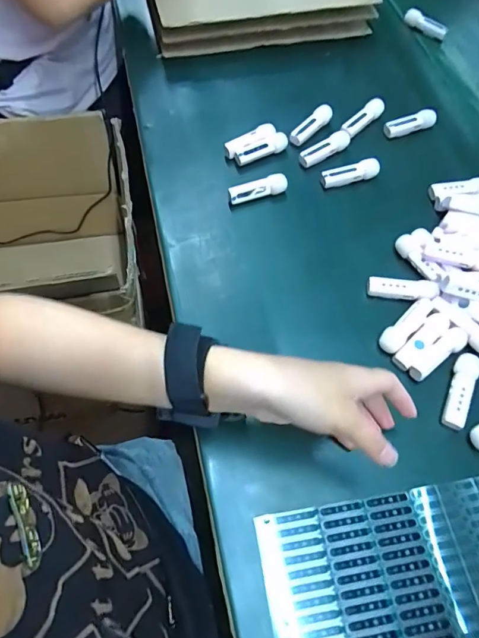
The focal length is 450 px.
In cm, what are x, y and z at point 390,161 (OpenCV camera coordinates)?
(17.3, -18.1, 51.6)

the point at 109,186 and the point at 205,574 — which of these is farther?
the point at 109,186

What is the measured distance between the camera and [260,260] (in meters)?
0.449

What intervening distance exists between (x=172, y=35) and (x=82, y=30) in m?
0.203

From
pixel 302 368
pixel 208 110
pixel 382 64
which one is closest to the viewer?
pixel 302 368

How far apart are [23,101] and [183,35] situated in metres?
0.271

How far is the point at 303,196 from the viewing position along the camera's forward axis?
48.8 cm

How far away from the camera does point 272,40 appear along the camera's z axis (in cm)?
60.0

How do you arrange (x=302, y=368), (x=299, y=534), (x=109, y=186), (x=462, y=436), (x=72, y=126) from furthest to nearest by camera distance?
(x=109, y=186) > (x=72, y=126) > (x=462, y=436) > (x=299, y=534) > (x=302, y=368)

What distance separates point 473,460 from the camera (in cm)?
36.5

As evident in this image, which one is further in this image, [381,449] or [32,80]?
[32,80]

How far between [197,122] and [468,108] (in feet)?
1.159

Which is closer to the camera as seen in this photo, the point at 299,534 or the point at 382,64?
the point at 299,534

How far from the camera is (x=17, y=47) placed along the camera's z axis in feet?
2.013

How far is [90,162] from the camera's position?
0.723 meters

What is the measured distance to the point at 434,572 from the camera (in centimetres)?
32.7

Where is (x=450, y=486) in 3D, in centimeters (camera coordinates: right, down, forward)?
(16.4, 13.0, 35.6)

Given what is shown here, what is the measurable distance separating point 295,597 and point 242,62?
60.9 centimetres

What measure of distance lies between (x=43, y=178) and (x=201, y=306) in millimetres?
485

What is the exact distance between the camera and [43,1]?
496mm

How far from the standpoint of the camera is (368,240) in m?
0.464

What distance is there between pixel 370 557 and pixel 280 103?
47.5 cm

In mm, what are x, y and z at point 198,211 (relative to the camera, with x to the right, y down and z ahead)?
(-43, -114, 472)
